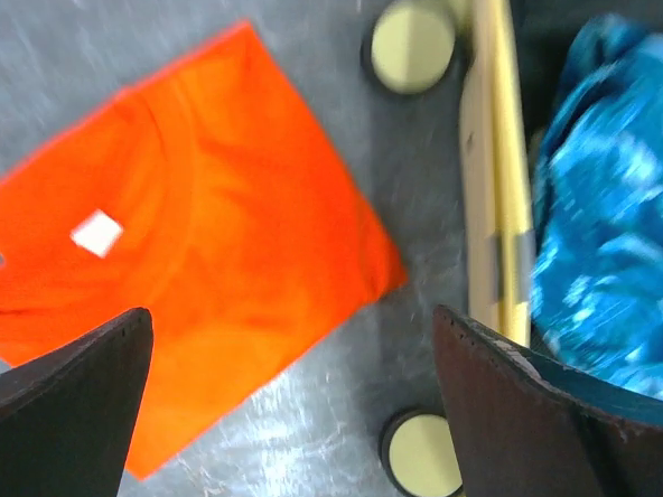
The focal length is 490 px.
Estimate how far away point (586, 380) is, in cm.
9.0
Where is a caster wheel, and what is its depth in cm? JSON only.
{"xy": [409, 44], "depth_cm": 27.3}
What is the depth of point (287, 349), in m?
0.32
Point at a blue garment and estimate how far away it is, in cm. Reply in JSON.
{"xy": [650, 175], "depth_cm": 26.1}
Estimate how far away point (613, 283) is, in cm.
25.3
